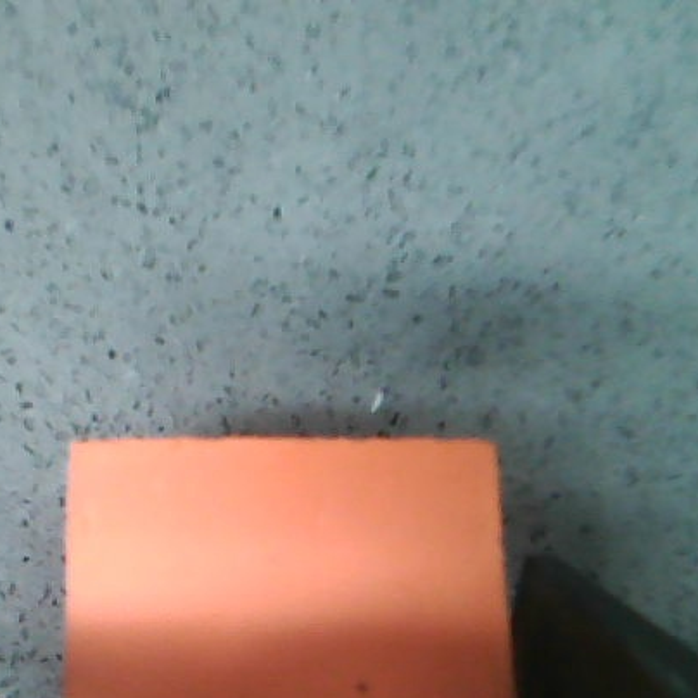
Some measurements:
Aligning with the orange cube seen at (284, 624). Lateral correction? Vertical correction? Reply in plain English.
Answer: The gripper is lined up with the orange cube seen at (284, 624) once it moves 0.4 cm right and 0.3 cm up.
